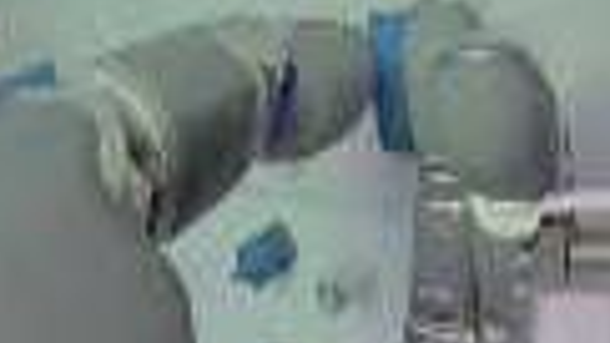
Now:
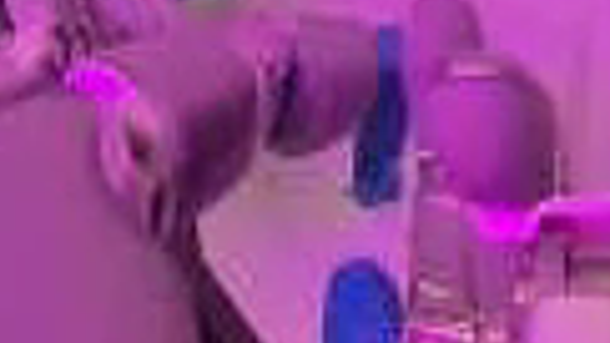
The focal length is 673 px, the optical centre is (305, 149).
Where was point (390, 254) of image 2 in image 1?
[298, 321]
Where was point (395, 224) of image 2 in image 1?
[296, 285]
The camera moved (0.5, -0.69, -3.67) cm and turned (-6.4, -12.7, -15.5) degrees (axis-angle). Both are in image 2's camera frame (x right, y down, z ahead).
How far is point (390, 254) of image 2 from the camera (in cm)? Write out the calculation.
Same point in image 1: (298, 321)
Lens distortion: too large to triangulate
Depth by eye ≈ 27.0 cm
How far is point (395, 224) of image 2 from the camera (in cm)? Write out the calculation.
Same point in image 1: (296, 285)
Lens distortion: too large to triangulate
Depth by eye ≈ 26.5 cm
